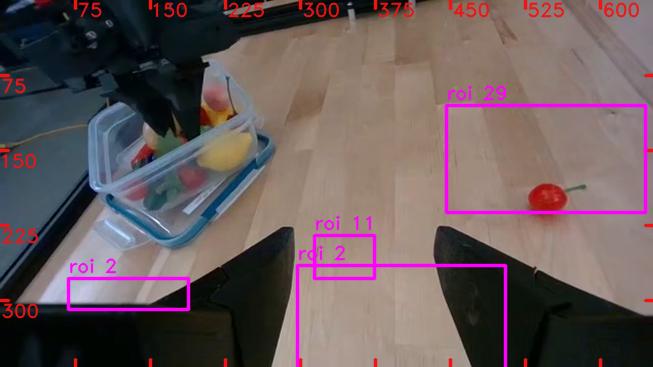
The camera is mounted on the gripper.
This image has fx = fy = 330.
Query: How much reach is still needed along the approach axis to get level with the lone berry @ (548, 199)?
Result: Approx. 133 millimetres
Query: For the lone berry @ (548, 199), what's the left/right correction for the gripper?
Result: Right by 154 millimetres
